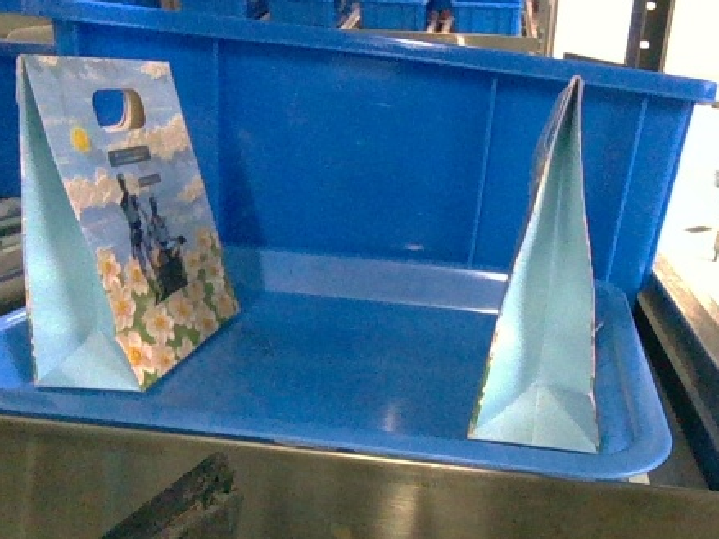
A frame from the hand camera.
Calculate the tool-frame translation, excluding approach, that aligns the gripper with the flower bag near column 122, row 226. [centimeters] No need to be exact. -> 18 cm to the left, 5 cm down
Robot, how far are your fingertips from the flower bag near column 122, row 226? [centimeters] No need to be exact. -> 29 cm
